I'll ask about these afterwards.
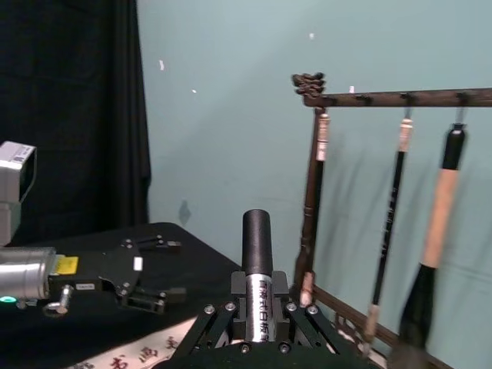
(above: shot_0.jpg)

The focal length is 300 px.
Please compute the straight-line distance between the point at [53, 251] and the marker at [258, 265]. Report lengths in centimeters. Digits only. 30.0
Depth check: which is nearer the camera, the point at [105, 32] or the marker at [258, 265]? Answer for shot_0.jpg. marker at [258, 265]
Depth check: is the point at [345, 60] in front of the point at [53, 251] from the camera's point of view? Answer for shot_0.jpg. Nope
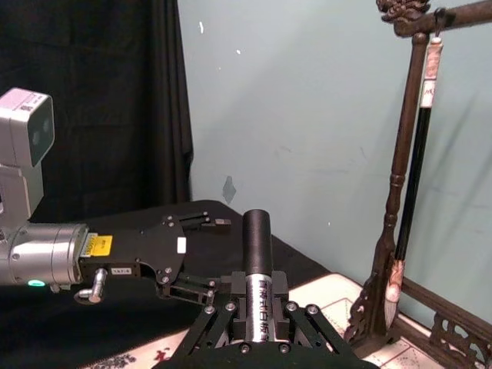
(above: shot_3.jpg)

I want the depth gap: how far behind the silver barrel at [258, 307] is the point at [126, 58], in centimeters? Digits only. 64.5
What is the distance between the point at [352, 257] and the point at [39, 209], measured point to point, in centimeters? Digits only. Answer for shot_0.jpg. 80.7
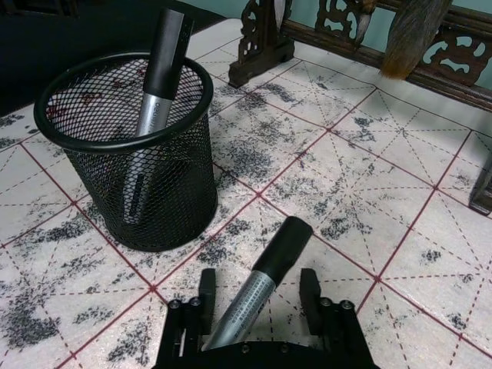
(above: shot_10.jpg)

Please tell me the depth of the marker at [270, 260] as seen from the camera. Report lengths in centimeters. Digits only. 18.3
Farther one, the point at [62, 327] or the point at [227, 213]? point at [227, 213]
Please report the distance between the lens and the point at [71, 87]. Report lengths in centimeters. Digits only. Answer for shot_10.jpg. 18.2
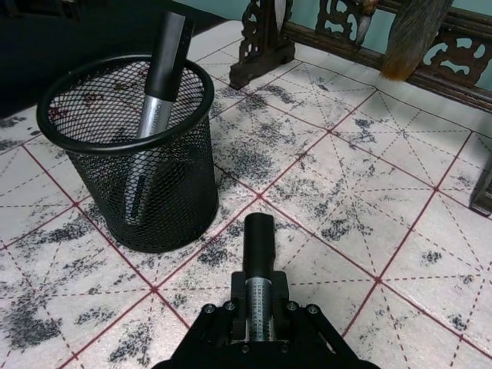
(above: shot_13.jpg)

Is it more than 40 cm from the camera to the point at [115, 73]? Nope
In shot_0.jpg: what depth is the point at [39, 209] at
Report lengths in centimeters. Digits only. 81.5
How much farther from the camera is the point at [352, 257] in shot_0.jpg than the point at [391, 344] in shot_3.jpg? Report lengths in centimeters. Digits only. 10.2
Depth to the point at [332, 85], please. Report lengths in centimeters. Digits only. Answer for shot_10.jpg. 33.6
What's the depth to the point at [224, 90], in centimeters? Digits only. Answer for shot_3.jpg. 71.7
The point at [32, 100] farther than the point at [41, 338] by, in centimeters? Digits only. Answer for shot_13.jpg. 15.3
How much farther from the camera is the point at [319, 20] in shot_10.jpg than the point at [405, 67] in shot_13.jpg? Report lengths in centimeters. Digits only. 5.2
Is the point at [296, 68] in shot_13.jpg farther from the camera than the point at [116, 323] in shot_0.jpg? Nope
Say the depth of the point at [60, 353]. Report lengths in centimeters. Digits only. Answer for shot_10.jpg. 16.2
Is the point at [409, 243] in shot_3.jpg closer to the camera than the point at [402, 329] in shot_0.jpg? Nope
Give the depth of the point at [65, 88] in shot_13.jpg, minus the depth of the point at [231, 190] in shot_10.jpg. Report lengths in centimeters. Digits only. -6.4
